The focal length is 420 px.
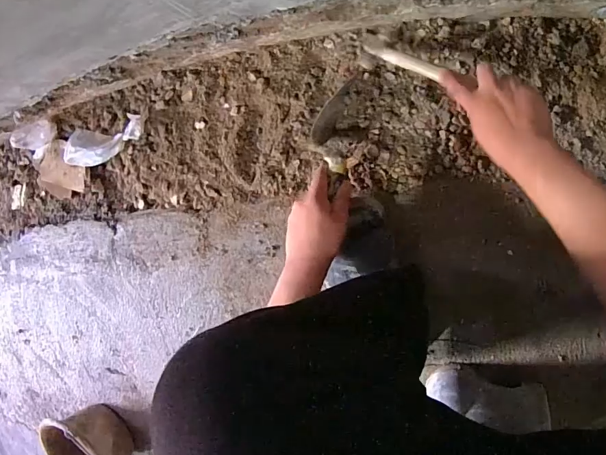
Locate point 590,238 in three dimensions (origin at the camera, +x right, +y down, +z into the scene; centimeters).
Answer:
(27.6, 1.2, 34.0)

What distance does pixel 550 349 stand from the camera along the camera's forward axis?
0.64 meters

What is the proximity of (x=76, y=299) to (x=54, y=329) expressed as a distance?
0.472 feet

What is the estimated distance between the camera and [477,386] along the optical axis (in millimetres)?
635

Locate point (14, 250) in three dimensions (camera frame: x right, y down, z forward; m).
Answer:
(-0.776, 0.059, 0.925)

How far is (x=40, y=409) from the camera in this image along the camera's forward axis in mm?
1010

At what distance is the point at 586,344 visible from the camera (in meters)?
0.63

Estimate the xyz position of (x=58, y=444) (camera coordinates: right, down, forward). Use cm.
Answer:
(-66.2, 53.6, 84.7)

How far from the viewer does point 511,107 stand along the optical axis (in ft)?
1.41

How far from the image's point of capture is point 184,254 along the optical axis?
77.5 centimetres

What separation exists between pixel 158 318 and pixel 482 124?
0.70 meters

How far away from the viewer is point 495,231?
2.097ft

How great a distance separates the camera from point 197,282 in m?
0.78

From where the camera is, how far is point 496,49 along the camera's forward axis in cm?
58.2
